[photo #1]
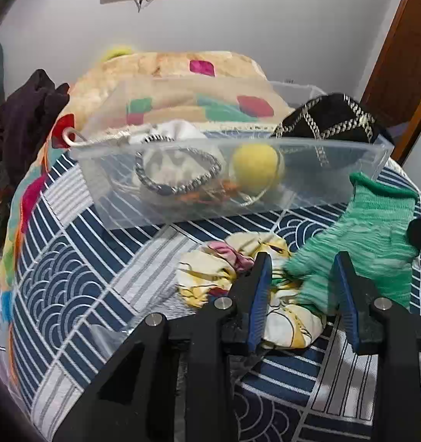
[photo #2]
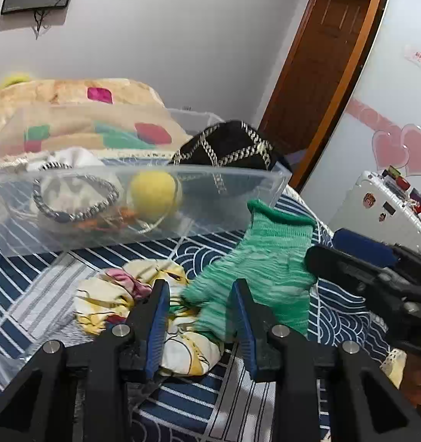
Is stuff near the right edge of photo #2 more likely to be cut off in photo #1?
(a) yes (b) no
a
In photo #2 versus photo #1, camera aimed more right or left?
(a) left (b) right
b
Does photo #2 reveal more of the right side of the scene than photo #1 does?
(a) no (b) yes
b
